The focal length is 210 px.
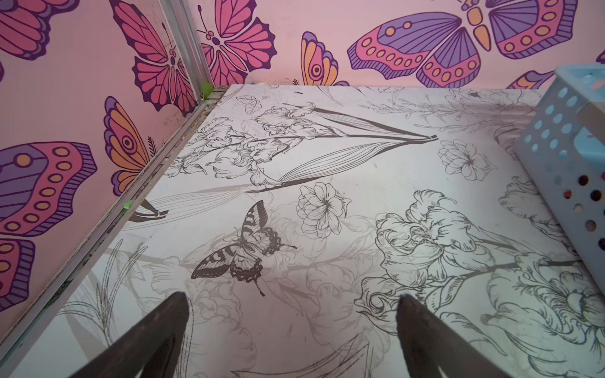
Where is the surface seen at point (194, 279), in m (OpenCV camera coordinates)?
(-0.082, 0.074, 0.177)

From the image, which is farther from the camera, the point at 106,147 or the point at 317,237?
the point at 106,147

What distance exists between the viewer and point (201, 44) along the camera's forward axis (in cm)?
40.4

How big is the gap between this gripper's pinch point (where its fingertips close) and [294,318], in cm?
7.0

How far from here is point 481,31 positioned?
0.316 m

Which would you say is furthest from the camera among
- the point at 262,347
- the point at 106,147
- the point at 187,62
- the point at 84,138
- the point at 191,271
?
the point at 187,62

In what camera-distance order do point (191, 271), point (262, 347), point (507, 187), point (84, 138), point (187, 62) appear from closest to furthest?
point (262, 347) < point (191, 271) < point (507, 187) < point (84, 138) < point (187, 62)

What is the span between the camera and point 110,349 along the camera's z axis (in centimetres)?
6.5

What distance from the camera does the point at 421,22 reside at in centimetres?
32.2

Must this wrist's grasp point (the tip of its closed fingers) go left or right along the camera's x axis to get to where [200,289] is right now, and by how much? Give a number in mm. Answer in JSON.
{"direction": "left", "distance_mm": 74}

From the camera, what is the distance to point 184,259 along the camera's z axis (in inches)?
7.51

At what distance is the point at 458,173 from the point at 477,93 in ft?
0.614

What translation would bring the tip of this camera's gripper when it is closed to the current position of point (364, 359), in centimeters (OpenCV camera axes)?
(4.6, 5.4, 4.0)

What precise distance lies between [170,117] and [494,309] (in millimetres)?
478

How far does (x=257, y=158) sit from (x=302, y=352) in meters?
0.195

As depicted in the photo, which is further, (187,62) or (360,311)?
(187,62)

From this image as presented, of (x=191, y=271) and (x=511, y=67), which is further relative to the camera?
(x=511, y=67)

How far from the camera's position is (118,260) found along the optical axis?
0.640ft

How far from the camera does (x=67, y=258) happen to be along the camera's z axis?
0.244m

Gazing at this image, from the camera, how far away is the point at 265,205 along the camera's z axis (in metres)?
0.222

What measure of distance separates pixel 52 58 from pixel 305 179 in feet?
0.963

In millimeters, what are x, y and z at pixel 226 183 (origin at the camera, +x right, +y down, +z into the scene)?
(-77, -2, 247)

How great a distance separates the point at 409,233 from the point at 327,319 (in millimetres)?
102

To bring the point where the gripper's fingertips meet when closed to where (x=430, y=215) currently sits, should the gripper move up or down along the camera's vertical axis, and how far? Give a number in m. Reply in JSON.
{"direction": "up", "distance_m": 0.023}

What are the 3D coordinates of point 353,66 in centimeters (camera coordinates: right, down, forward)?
(10.9, -20.0, 38.0)

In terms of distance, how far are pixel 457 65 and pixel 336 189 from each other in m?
0.318

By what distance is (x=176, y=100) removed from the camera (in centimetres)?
39.7
